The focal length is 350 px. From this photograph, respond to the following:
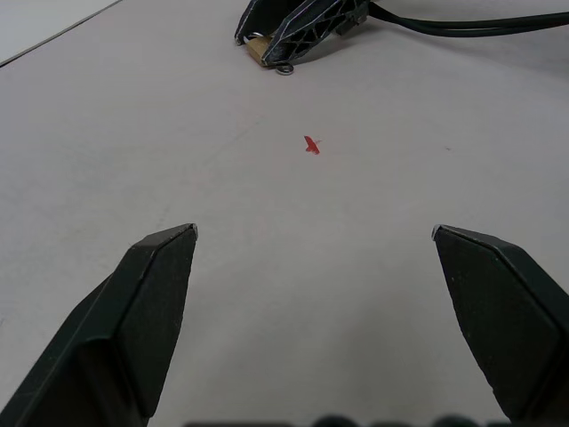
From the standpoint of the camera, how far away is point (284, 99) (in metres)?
0.22

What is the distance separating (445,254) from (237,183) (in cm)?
11.0

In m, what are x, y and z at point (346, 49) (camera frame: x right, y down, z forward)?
(0.044, -0.120, 0.254)

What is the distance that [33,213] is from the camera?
0.535 feet

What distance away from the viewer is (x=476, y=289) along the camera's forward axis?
80mm

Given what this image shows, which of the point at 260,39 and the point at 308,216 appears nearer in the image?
the point at 308,216

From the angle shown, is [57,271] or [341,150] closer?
[57,271]

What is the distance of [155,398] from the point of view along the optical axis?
7.0 cm

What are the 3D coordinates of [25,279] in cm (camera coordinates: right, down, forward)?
(-10.8, 2.7, 14.4)

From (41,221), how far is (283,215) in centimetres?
11.2

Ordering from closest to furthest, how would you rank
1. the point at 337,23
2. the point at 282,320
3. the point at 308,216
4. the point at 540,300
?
the point at 540,300
the point at 282,320
the point at 308,216
the point at 337,23

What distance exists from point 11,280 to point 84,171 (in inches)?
2.45

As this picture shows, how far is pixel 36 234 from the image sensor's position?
15.7 centimetres

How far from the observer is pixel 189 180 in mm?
179

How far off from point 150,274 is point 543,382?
7.4 centimetres

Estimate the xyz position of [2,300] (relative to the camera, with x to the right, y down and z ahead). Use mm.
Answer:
(-113, 34, 139)

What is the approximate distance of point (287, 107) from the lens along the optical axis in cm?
21.4

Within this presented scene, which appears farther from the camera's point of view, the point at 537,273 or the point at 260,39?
the point at 260,39

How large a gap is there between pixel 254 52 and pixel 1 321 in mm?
206

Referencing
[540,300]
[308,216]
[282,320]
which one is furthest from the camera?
[308,216]

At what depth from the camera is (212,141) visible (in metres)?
0.20

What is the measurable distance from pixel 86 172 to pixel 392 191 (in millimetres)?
156

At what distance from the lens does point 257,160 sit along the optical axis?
0.618 feet
